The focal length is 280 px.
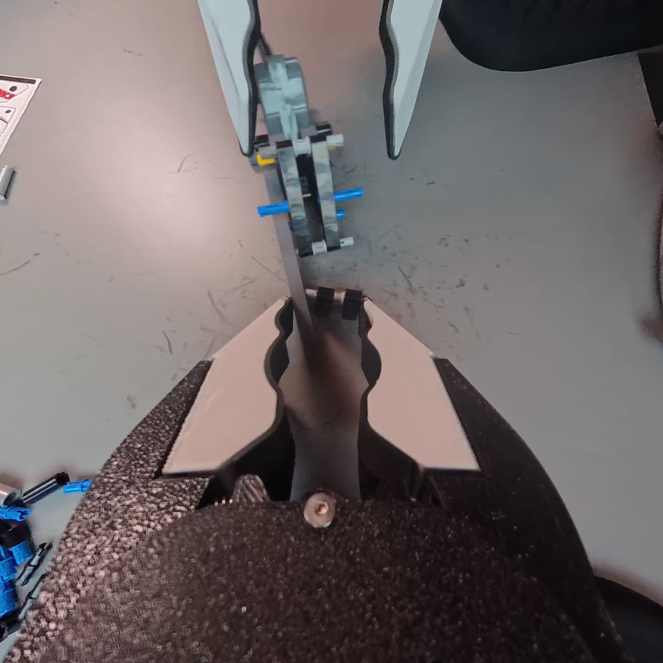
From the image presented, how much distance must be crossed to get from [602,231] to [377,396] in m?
0.20

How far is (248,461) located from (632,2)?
368 millimetres

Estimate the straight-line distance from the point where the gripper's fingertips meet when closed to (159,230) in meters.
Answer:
0.12

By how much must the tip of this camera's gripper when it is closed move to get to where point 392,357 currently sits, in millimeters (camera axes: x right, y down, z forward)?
(21, 23, -56)

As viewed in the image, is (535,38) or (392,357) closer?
(392,357)

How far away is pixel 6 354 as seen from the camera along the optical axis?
156 millimetres

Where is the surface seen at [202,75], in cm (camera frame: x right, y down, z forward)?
(-9.7, -19.4, 21.0)

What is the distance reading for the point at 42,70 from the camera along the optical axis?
0.698 ft

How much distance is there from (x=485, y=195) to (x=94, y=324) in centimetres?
25.2

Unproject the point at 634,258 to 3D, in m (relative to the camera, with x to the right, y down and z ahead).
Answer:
(0.181, -0.044, 0.166)

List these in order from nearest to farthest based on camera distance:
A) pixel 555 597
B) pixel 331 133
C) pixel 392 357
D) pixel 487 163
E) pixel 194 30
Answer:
pixel 555 597
pixel 392 357
pixel 331 133
pixel 487 163
pixel 194 30

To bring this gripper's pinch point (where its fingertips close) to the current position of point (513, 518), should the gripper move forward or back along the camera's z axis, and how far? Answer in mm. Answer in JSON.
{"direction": "back", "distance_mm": 98}

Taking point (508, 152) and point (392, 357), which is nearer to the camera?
point (392, 357)

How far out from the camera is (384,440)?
2.73 inches

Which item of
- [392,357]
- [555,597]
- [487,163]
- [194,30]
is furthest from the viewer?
[194,30]

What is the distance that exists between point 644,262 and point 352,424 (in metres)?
0.20

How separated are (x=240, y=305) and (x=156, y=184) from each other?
10.6cm

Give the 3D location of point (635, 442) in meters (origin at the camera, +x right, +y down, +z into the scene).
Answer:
(0.153, 0.056, 0.140)

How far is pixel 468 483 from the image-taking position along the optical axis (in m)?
0.06

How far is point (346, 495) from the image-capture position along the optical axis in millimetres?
136

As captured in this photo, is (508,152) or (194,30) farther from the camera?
(194,30)

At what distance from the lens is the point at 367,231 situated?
17.4cm

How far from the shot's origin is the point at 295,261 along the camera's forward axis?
0.15 m

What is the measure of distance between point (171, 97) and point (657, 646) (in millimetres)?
391

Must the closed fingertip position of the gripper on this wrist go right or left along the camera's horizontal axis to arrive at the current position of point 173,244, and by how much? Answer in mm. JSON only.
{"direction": "left", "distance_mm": 99}

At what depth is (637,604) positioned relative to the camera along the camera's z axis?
115 millimetres

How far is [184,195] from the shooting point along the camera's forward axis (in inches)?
7.20
